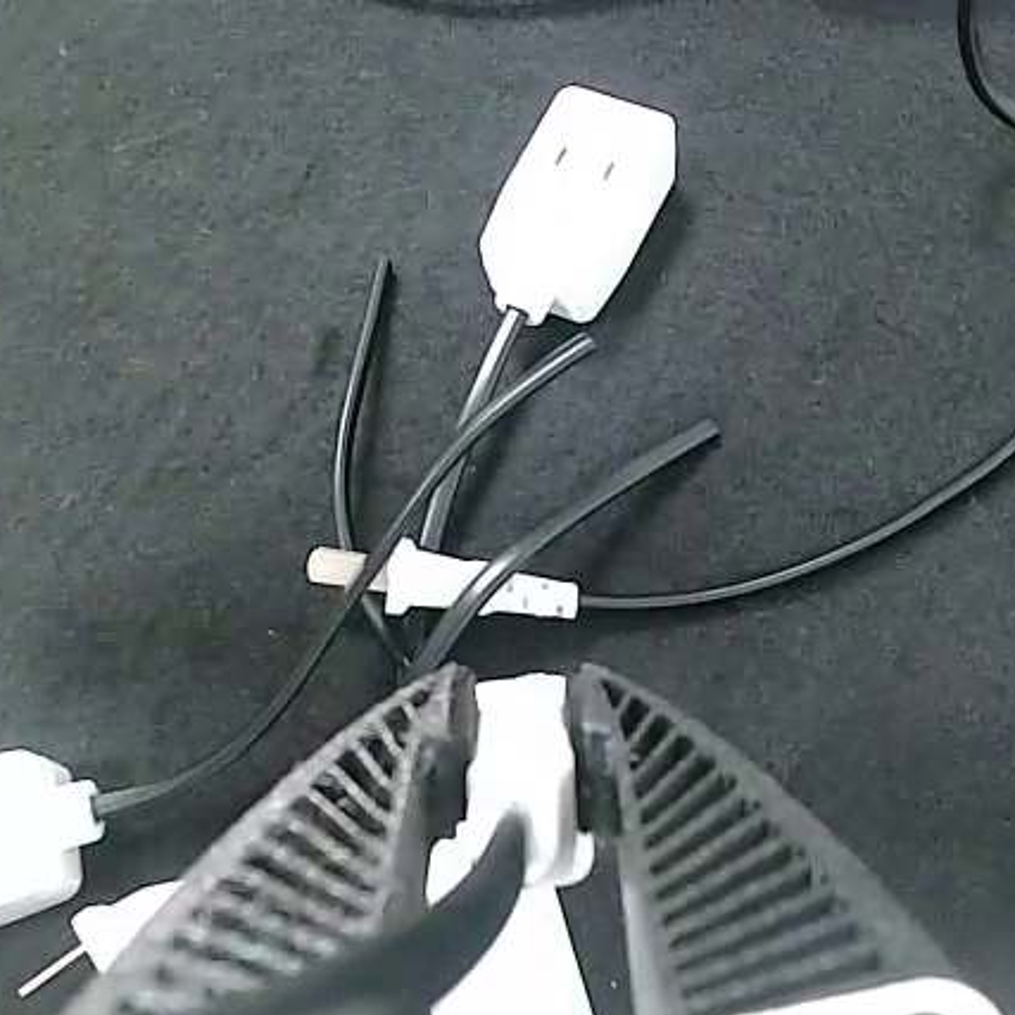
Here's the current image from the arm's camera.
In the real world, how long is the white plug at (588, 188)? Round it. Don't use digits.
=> Five centimetres
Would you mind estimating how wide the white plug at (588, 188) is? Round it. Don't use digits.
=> Three centimetres
